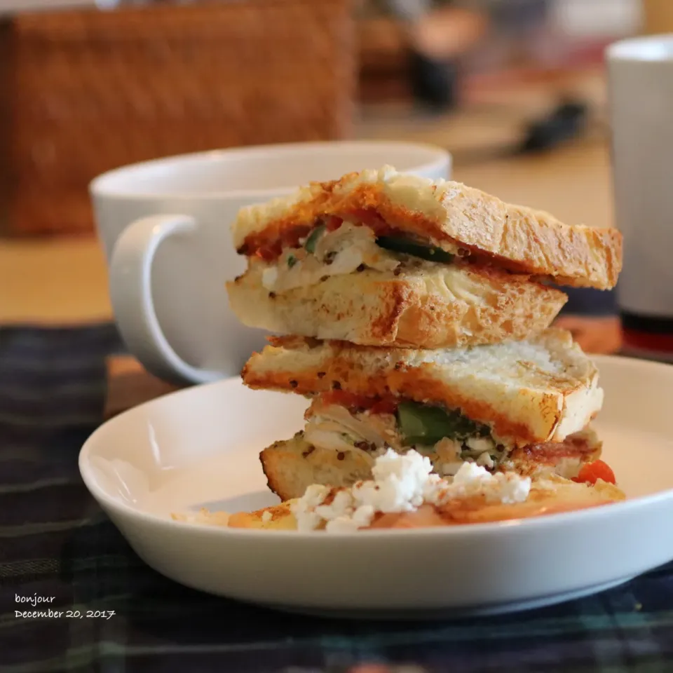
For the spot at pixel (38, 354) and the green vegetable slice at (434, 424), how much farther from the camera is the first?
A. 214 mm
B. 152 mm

A. 214 mm

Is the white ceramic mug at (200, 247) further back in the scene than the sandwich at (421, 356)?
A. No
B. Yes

B. Yes

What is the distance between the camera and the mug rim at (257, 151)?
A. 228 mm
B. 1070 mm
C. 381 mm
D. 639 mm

D. 639 mm

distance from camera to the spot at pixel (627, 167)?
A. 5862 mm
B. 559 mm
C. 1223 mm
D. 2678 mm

B. 559 mm

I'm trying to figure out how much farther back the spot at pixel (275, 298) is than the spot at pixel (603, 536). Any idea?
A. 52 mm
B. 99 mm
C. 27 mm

B. 99 mm

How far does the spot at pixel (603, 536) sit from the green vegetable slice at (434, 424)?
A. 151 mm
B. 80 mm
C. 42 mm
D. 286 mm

B. 80 mm

